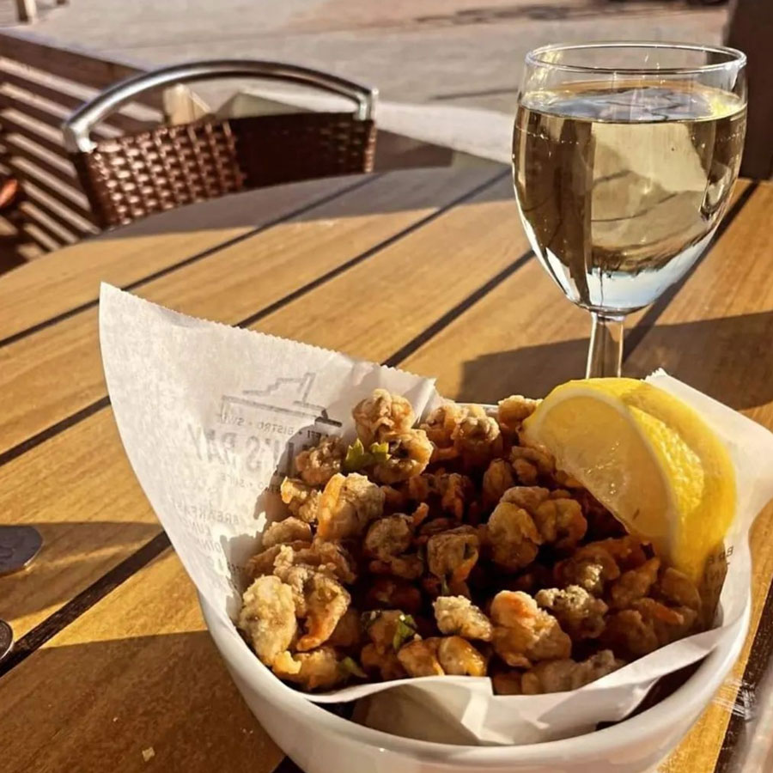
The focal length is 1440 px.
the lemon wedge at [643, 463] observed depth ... 38.1 cm
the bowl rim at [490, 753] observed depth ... 33.5 cm
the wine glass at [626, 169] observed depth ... 47.6 cm
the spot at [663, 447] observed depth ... 38.0 cm
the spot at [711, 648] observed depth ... 35.0 cm
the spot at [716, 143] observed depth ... 48.0 cm
